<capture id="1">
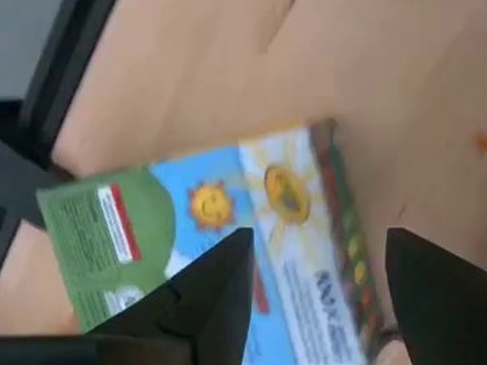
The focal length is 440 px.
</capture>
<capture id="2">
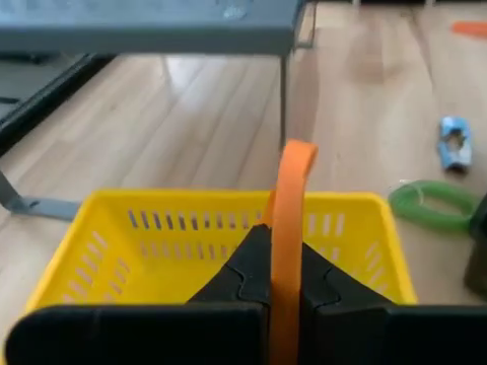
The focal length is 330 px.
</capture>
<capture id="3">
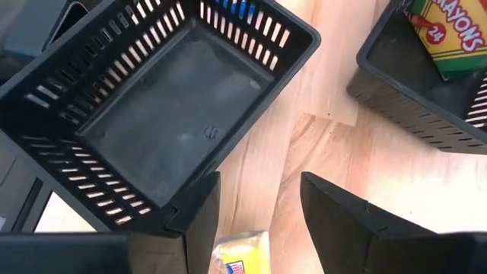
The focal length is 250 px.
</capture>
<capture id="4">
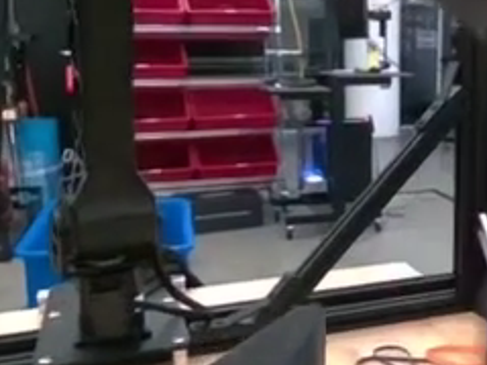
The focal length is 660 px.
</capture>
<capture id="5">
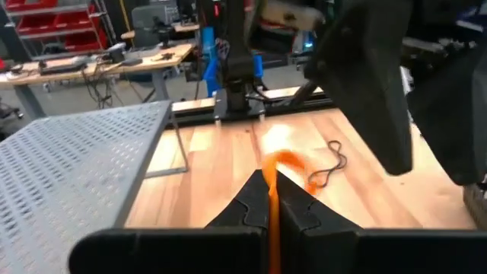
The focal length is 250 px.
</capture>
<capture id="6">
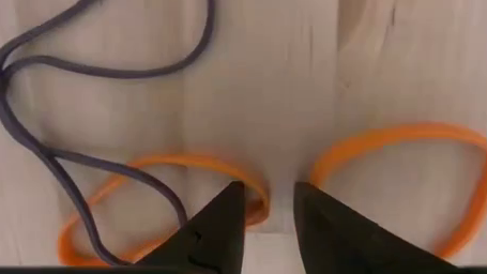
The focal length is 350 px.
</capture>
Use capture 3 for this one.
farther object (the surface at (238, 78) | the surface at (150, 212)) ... the surface at (238, 78)
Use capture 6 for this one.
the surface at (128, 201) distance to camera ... 10.0 centimetres
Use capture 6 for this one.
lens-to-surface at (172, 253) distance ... 6.2 centimetres
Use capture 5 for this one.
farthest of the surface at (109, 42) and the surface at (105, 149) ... the surface at (109, 42)
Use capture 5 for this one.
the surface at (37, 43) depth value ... 382.5 centimetres
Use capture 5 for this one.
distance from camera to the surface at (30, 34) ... 371.4 centimetres
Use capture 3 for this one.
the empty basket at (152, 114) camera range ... 18.1 centimetres
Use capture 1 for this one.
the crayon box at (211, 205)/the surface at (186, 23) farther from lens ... the surface at (186, 23)
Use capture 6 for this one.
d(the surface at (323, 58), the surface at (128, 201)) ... 6.7 centimetres
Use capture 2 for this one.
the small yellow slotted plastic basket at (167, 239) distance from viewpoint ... 19.1 centimetres
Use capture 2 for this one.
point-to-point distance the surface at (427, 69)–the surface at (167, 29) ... 33.8 centimetres
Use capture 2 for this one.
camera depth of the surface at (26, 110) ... 33.3 centimetres
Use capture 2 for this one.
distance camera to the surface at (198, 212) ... 17.5 centimetres
